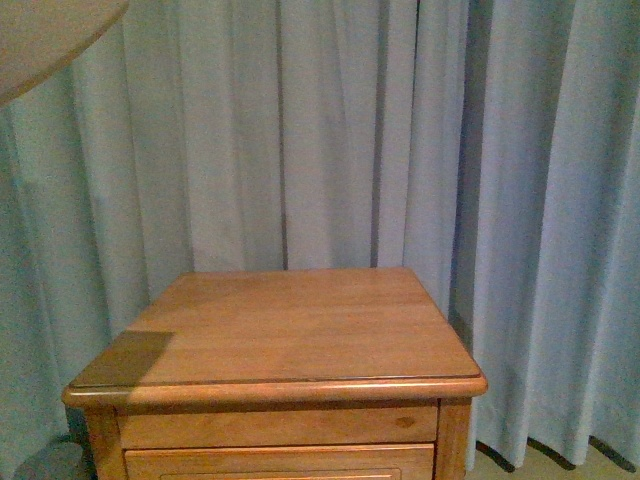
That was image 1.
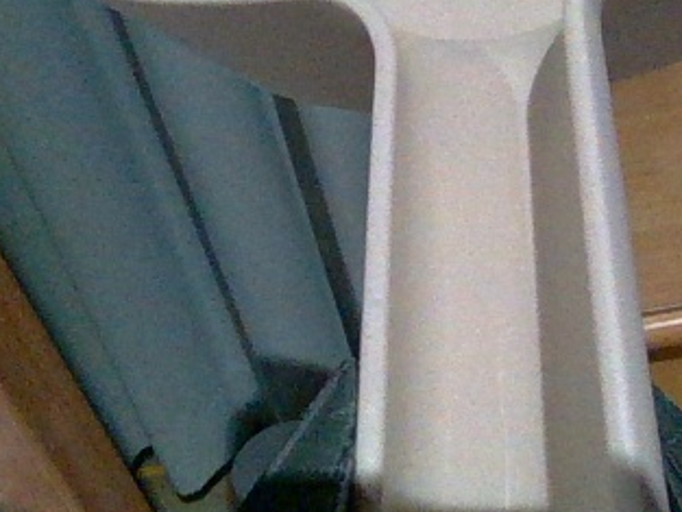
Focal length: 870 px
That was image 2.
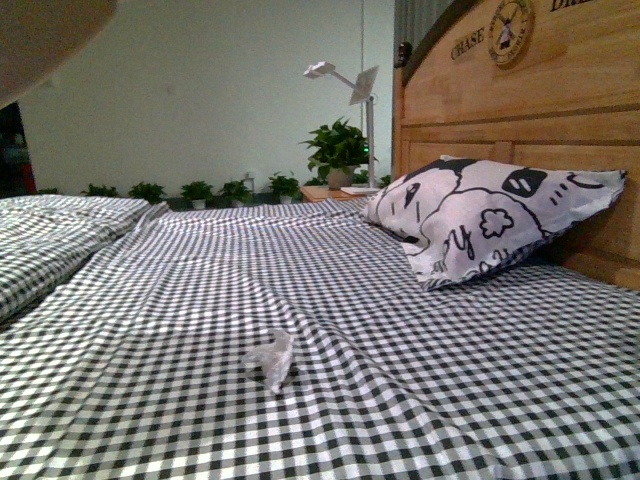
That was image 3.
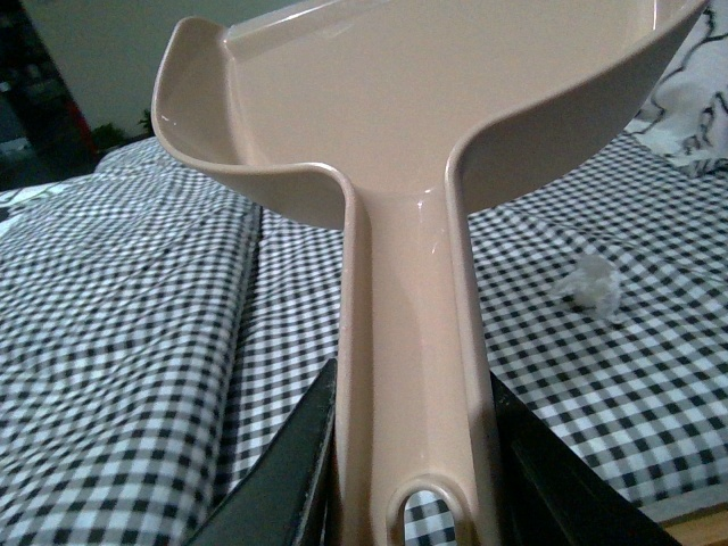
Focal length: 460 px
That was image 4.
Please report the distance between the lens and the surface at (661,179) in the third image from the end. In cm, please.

About 59.7 centimetres

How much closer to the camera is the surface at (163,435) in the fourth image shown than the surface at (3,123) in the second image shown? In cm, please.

46.2 centimetres

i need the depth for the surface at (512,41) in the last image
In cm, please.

About 18.9 centimetres

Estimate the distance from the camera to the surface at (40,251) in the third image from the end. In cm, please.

About 94.4 centimetres

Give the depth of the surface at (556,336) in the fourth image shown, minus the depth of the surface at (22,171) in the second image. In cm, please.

-39.7 centimetres

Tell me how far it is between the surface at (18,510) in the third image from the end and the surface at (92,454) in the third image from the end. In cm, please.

About 5.2 centimetres

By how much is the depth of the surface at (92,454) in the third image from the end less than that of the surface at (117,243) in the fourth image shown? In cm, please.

16.9 centimetres

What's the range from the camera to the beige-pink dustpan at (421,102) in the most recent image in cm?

About 19.5 centimetres

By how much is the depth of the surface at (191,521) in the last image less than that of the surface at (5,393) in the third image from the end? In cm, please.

15.6 centimetres

